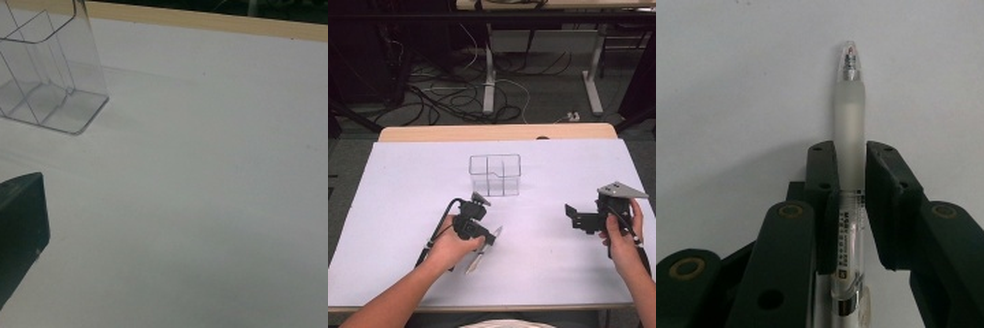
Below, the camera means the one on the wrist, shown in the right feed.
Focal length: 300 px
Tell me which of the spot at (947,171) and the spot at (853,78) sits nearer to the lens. The spot at (853,78)
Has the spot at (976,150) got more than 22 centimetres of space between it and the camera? No
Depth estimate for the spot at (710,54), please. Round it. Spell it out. Ten centimetres
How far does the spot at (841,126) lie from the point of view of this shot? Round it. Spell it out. Nine centimetres
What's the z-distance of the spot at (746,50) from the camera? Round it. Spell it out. Ten centimetres
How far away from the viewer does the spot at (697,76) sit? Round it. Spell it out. Ten centimetres
